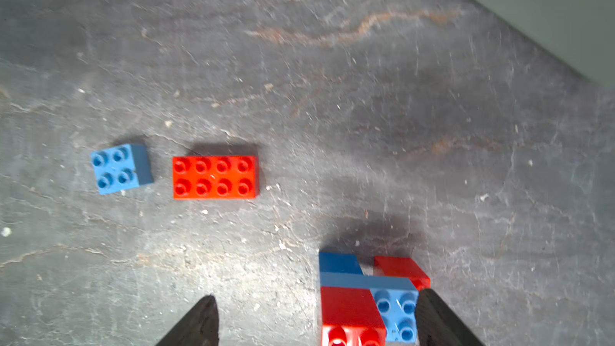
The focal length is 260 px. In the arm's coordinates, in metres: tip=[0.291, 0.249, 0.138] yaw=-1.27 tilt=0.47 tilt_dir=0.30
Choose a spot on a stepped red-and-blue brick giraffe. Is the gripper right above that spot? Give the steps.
Stepped red-and-blue brick giraffe: at (350, 313)
Going straight down, the gripper lands at: (315, 233)
Error right in the image ≈ 0.018 m
Error up in the image ≈ -0.020 m
Image right, in the arm's axes = (cos(yaw), sin(yaw)) = (cos(-1.27), sin(-1.27)) = (0.296, -0.955)
Image up, in the arm's axes = (-sin(yaw), cos(yaw)) = (0.955, 0.296)
Move = error right · image right + error up · image up = 0.018 · (0.296, -0.955) + (-0.020) · (0.955, 0.296) = (-0.014, -0.023) m
Target = tip + move = (0.291, 0.249) + (-0.014, -0.023) = (0.277, 0.226) m
Length of the move = √((-0.014)² + (-0.023)²) = 0.027 m
Lined up (within 0.02 m)? 0.027 ≥ 0.02, so no
